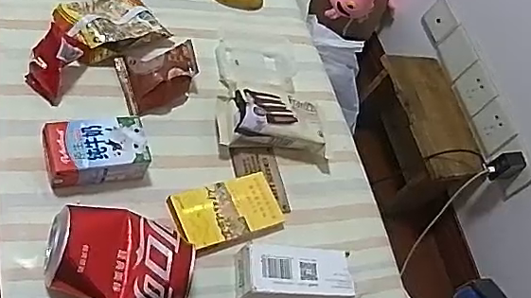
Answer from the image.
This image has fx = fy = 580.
(1) Suppose a cable pulls the biscuit pack and the wall socket strip toward the lens at the same speed. Does the wall socket strip arrive first?
Solution: no
(2) If this photo were rotated 180 degrees, which side would the wall socket strip be on, left or right?
Solution: left
(3) With 12 o'clock as straight ahead, which is closer to the direction of the milk carton at column 96, row 149 for a viewer in front of the camera looking back at it: 9 o'clock or 3 o'clock?
Solution: 3 o'clock
(4) Hit the wall socket strip sideways toward the nearest side edge of the frame. Which way is that, right or left?
Solution: right
